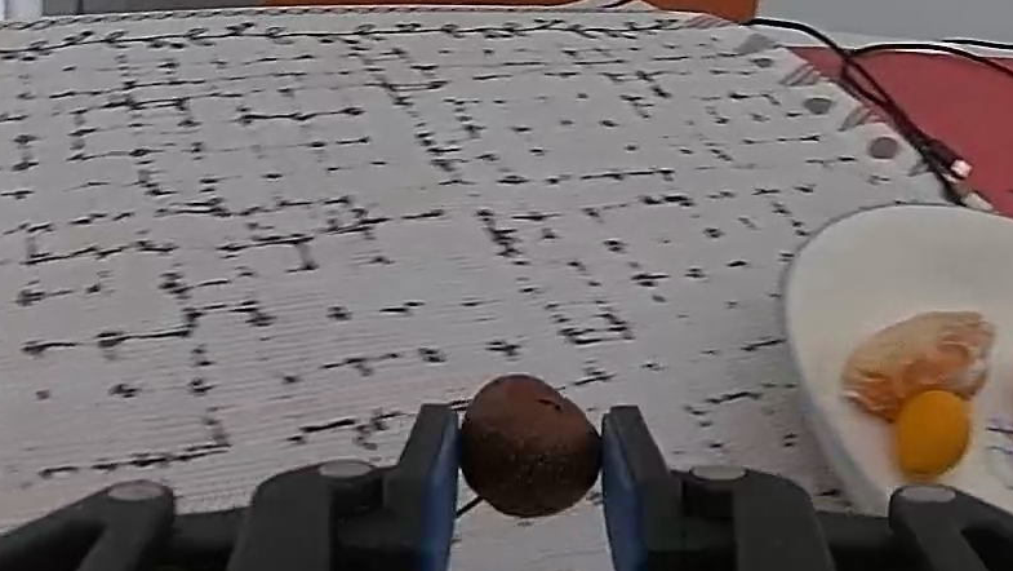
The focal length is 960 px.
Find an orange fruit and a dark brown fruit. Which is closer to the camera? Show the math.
Orange fruit: at (934, 420), depth ≈ 25.0 cm
Dark brown fruit: at (527, 443), depth ≈ 13.8 cm
Depths: 13.8 < 25.0
Closer to the camera: dark brown fruit
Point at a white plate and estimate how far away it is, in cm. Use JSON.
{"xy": [878, 268], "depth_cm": 30.7}
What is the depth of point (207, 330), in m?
0.255
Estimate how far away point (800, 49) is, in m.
0.560
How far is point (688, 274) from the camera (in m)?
0.334
